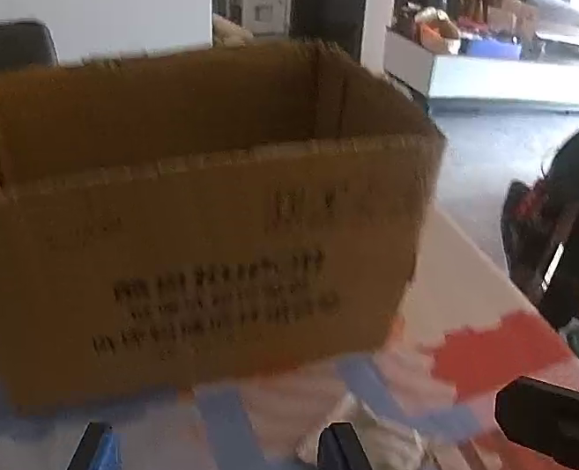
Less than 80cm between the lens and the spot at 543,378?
yes
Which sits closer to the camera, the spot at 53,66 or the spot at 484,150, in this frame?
spot at 53,66
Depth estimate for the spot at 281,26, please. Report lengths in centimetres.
355.8
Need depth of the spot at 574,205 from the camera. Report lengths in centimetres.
54.4
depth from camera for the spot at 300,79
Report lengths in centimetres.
36.2
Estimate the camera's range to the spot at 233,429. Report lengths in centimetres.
28.0
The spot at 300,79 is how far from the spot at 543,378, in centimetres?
25.8
